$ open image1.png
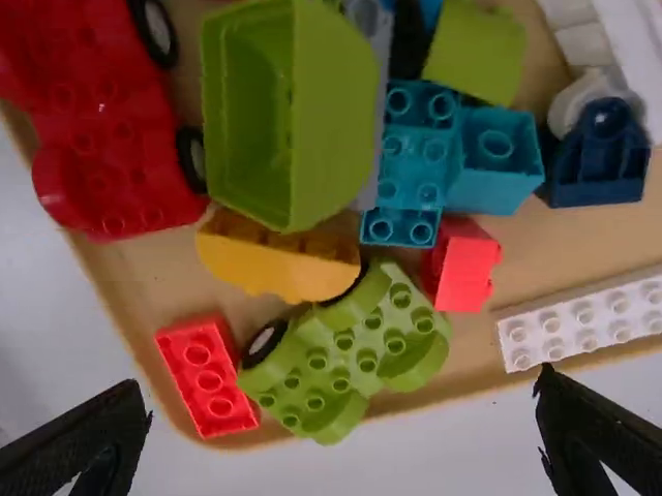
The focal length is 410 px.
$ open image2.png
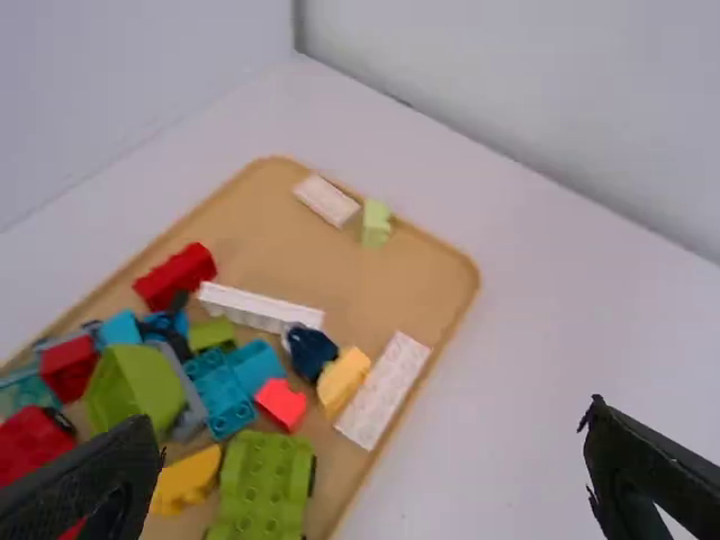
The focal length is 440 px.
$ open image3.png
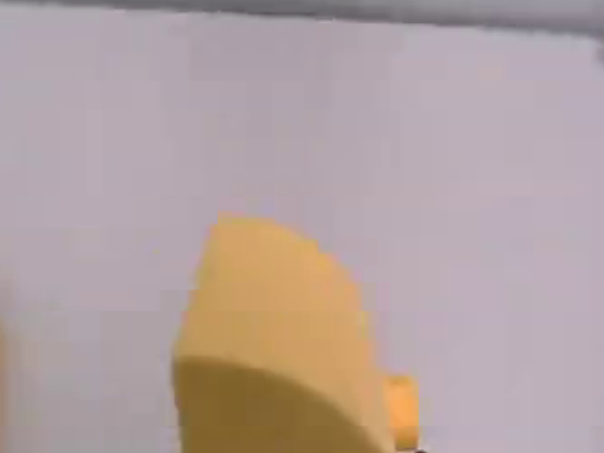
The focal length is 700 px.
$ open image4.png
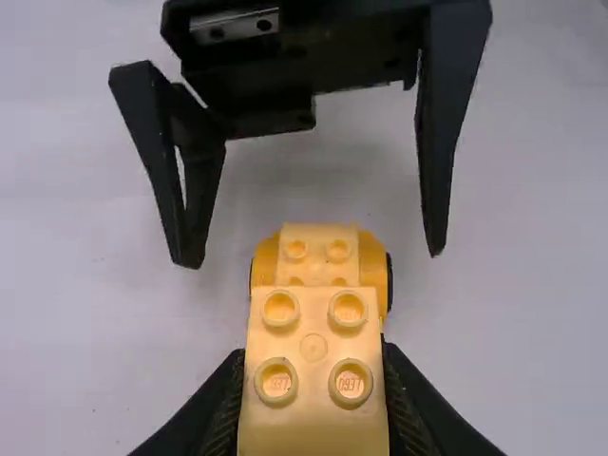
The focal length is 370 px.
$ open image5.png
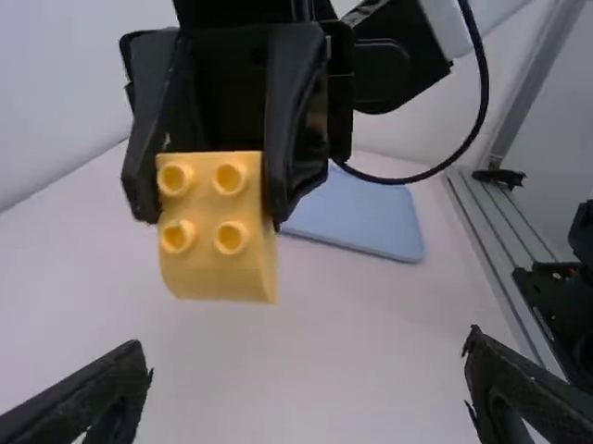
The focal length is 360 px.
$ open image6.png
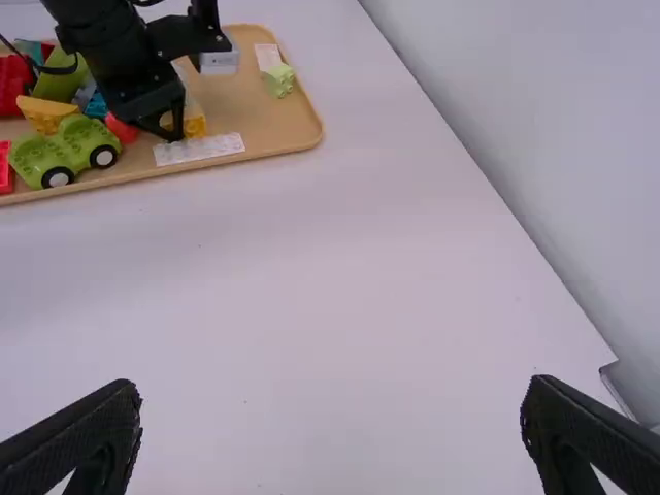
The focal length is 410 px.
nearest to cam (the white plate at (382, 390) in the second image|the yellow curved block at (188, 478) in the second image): The yellow curved block
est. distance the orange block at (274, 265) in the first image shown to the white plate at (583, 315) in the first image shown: 15.1 cm
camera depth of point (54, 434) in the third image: 30.9 cm
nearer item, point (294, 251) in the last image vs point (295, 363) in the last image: Point (295, 363) in the last image
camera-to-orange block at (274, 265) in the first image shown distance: 15.9 cm
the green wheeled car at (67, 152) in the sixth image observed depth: 39.8 cm
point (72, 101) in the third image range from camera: 37.7 cm
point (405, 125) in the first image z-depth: 15.0 cm
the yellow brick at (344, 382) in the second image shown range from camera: 31.9 cm
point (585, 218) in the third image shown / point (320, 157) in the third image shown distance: 14.7 cm
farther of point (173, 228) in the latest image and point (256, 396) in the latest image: Point (173, 228) in the latest image
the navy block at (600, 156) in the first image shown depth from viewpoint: 14.2 cm
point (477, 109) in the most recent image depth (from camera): 52.3 cm
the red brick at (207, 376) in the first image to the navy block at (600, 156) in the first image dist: 19.6 cm
